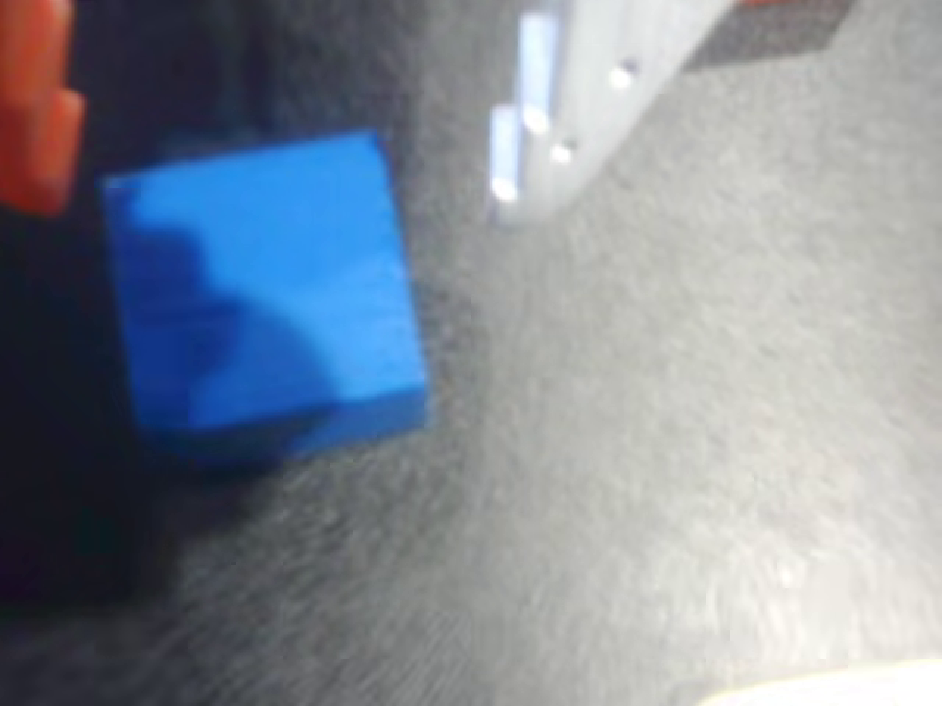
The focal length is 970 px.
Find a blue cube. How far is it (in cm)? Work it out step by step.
Location: (270, 327)
Opposite edges: (122, 328), (408, 280)
Size in pixels = √((408 - 122)² + (328 - 280)²) = 290 px
Actual size ≈ 3.2 cm
Depth = focal length × actual size / size in pixels = 970 × 3.2 / 290 = 10.7 cm
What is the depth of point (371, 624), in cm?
12.8
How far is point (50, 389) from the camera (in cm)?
13.2
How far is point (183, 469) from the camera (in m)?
0.127
